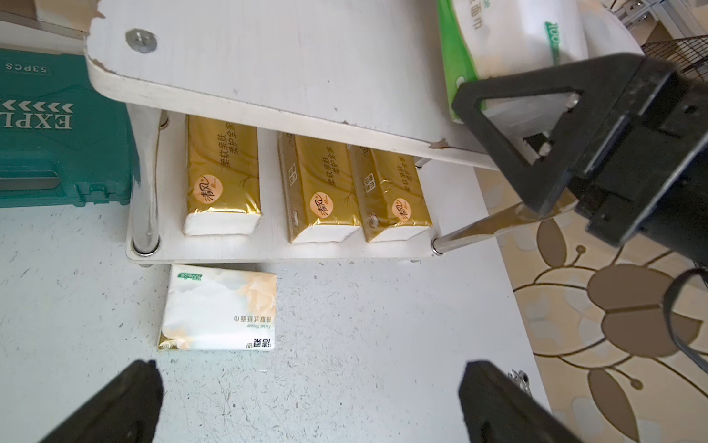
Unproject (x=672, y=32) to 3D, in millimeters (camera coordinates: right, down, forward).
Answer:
(534, -303, 597)

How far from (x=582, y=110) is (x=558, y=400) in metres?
0.783

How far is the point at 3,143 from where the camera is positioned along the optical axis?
294 millimetres

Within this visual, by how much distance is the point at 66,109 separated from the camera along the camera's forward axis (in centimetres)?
33.7

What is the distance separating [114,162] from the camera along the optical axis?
13.72 inches

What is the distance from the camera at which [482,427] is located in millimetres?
97

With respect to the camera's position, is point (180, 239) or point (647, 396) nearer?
point (180, 239)

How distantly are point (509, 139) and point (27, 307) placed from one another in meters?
0.481

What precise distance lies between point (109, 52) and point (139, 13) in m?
0.026

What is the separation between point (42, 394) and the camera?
0.991 feet

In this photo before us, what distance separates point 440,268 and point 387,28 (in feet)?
1.703

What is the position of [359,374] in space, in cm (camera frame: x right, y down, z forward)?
(0.4, 21.4, 50.6)

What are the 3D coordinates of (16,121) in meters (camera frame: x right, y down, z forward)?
(-0.382, -0.106, 0.306)

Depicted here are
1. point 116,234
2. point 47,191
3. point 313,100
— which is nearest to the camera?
point 313,100

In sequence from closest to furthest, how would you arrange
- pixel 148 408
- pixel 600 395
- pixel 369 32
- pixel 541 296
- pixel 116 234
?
pixel 148 408, pixel 369 32, pixel 116 234, pixel 600 395, pixel 541 296

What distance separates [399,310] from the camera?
585mm

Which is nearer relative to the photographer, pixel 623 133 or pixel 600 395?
pixel 623 133

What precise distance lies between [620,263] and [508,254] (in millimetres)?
210

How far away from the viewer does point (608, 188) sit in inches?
6.58

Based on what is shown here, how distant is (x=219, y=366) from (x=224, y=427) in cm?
6.3

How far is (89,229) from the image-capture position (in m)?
0.362

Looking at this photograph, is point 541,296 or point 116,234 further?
point 541,296

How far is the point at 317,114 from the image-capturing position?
15.9 centimetres
